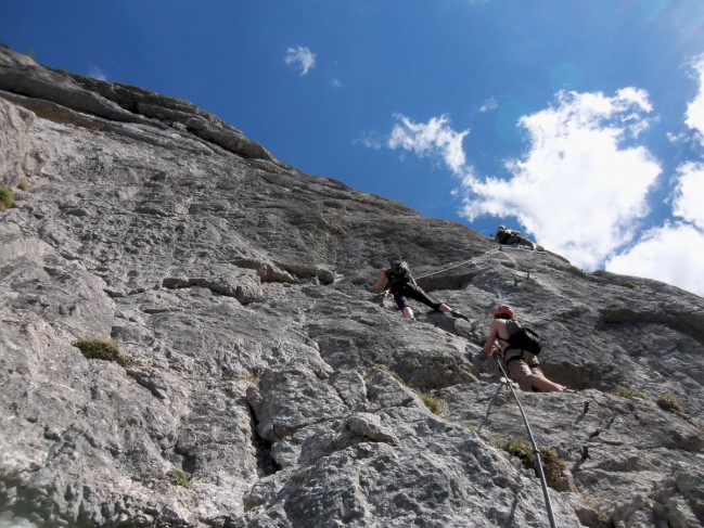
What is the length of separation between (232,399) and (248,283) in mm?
3999

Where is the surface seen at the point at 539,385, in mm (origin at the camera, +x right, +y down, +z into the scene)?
(2751, 1781, 9237)

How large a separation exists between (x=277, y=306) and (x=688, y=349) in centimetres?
752

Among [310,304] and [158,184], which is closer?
[310,304]

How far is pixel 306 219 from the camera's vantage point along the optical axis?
1474cm

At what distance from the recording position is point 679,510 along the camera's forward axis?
5.76m

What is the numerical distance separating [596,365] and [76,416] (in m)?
8.09

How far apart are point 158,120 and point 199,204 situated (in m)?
7.46

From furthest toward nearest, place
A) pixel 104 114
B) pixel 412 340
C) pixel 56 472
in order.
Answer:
pixel 104 114, pixel 412 340, pixel 56 472

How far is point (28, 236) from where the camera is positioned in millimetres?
9785

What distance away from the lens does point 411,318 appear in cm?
1106

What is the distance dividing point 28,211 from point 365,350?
6393 mm

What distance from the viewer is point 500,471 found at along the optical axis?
234 inches

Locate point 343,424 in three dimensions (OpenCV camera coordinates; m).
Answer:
(-0.09, 1.64, 6.45)

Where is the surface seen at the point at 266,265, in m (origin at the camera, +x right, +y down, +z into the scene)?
(-1.65, 0.02, 12.11)

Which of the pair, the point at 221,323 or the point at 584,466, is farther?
the point at 221,323

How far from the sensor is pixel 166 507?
5.29m

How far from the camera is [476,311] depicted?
1208cm

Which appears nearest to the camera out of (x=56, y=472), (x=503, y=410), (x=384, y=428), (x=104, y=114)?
(x=56, y=472)

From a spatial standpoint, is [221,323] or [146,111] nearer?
[221,323]

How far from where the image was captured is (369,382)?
8.02 metres

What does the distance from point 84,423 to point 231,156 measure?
13.9m

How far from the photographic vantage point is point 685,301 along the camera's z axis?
12.9 meters
